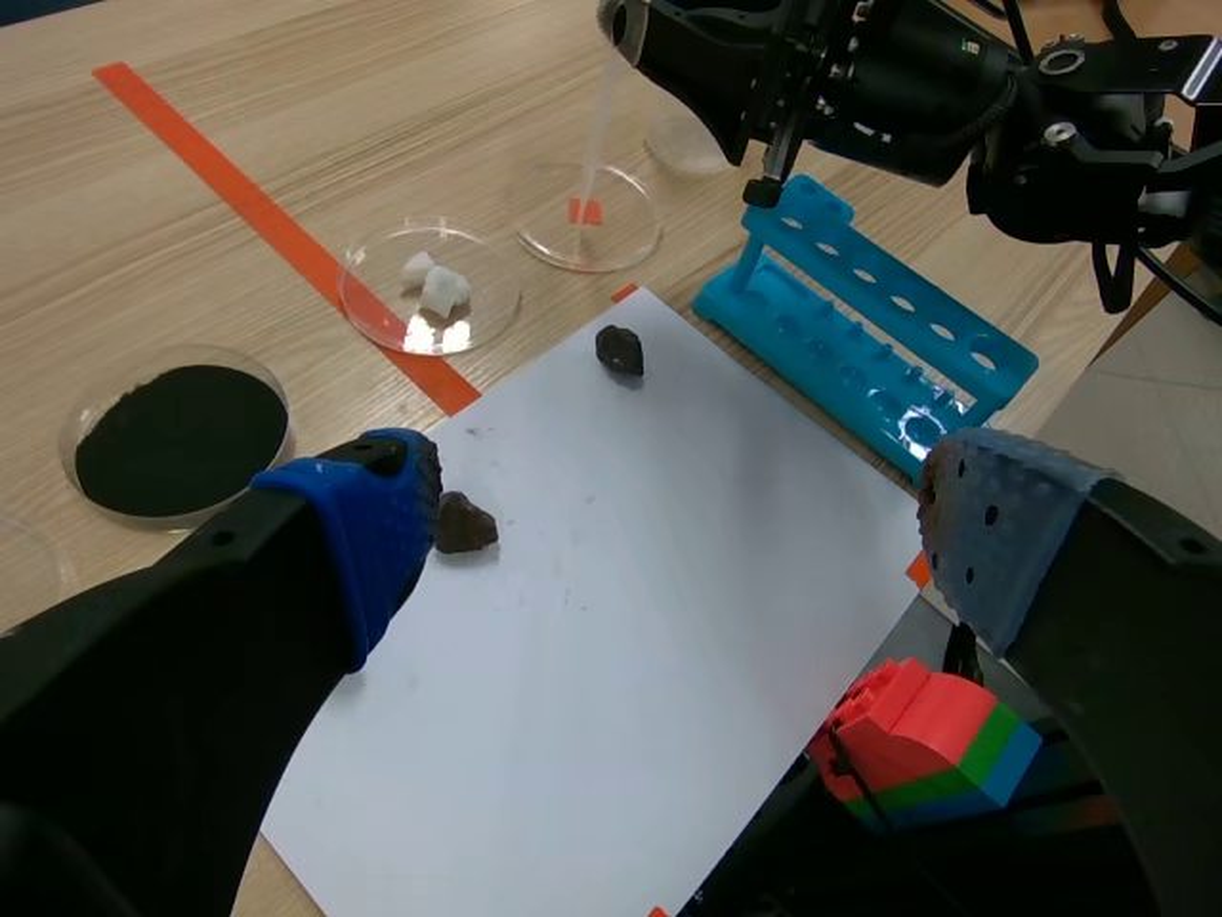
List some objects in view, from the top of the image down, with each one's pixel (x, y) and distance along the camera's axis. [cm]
- petri dish: [674, 134]; 47.0 cm
- orange tape strip: [592, 213]; 44.4 cm
- petri dish: [619, 226]; 44.1 cm
- white chunk: [419, 266]; 38.2 cm
- white chunk: [445, 289]; 37.8 cm
- petri dish: [373, 298]; 38.1 cm
- dark rock: [617, 348]; 37.3 cm
- blue test tube rack: [967, 369]; 33.1 cm
- orange tape strip: [442, 383]; 36.3 cm
- black powder: [188, 440]; 32.1 cm
- dark rock: [463, 526]; 30.7 cm
- orange tape strip: [919, 570]; 35.2 cm
- petri dish: [35, 575]; 28.5 cm
- white paper sheet: [583, 713]; 29.1 cm
- colorful toy block: [930, 747]; 28.7 cm

